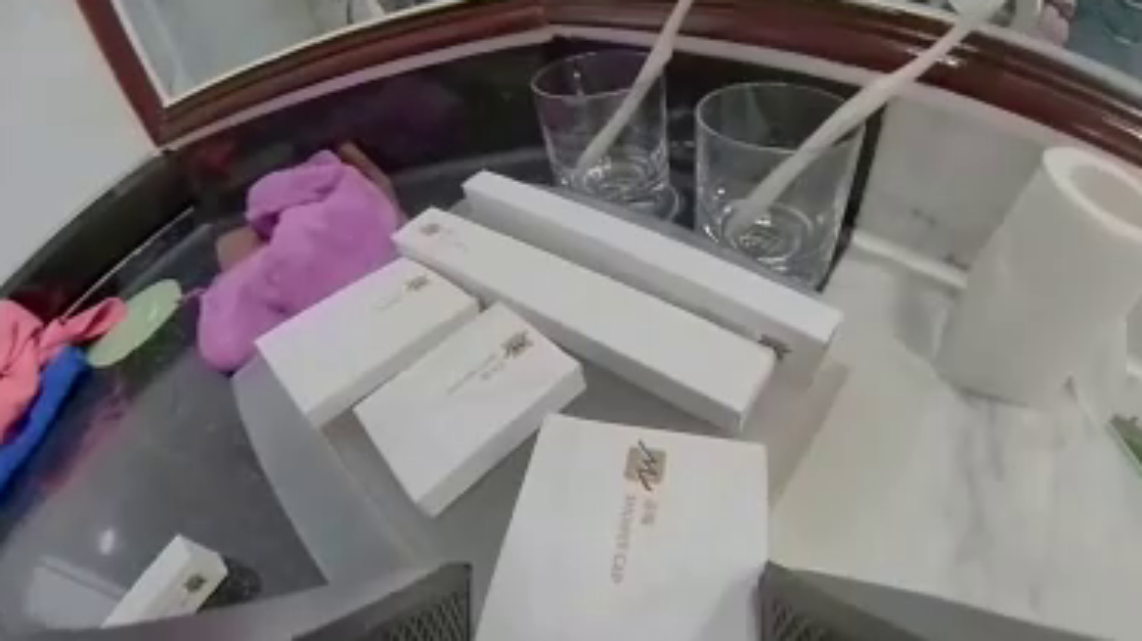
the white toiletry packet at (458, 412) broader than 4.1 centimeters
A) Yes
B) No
A
